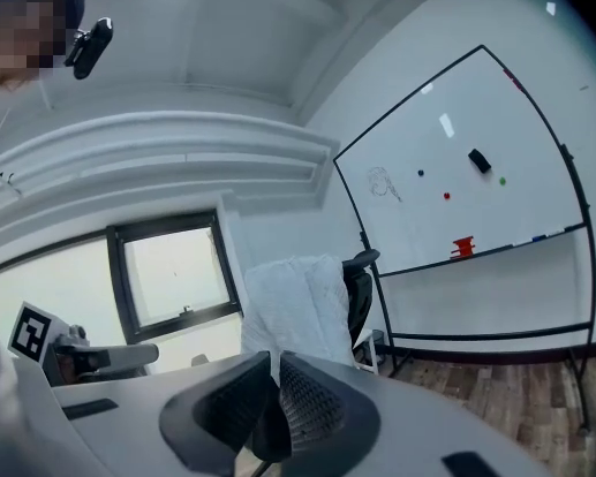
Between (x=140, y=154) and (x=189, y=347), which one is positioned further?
(x=189, y=347)

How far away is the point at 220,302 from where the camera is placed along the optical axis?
52.10 inches

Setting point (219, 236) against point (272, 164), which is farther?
point (272, 164)

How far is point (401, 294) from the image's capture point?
1.235 meters

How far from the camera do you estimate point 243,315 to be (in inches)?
52.36

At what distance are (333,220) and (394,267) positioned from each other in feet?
2.830

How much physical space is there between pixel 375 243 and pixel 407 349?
1.006 meters

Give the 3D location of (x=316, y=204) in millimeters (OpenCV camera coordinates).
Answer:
(201, -369, 1906)

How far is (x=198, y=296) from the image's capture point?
123.9 centimetres

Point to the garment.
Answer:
(294, 304)

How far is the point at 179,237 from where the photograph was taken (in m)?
1.296

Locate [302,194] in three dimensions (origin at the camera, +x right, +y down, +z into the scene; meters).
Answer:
(0.052, -0.471, 1.858)

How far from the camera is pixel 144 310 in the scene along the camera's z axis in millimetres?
968

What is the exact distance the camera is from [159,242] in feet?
3.911

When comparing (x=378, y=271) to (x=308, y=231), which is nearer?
(x=378, y=271)

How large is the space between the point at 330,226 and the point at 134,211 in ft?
5.732

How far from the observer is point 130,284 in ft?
3.170

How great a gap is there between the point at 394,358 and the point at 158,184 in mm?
2211
